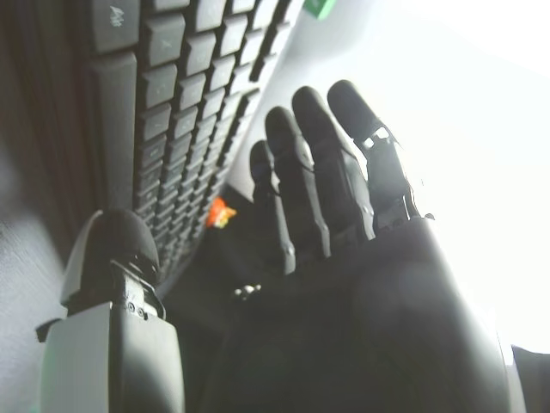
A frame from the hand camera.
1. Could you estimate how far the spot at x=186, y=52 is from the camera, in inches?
4.5 inches
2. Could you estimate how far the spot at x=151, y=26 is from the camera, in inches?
3.6 inches
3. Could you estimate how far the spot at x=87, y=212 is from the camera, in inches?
5.6 inches
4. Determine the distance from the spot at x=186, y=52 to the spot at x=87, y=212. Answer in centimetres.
9.2 centimetres
